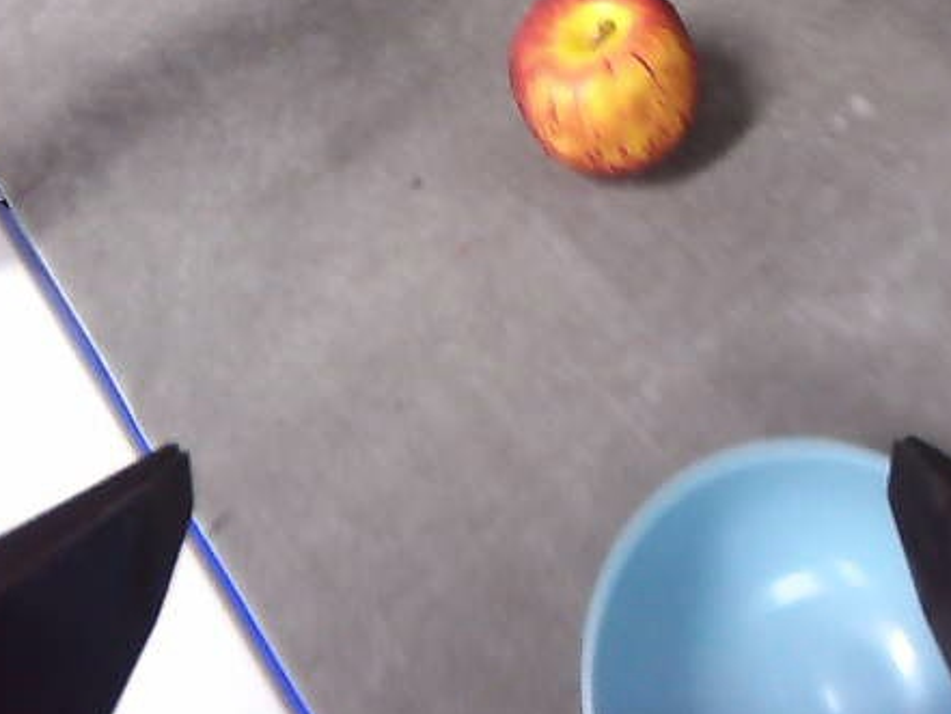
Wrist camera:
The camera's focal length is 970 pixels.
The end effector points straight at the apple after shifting 22 mm to the right and 4 mm up.
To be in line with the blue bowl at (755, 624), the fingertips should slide 65 mm to the right.
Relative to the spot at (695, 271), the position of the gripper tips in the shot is lower.
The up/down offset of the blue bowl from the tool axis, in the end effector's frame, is 145 mm down.
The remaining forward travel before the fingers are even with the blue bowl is 131 mm.
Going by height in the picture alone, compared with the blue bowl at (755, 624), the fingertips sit higher.
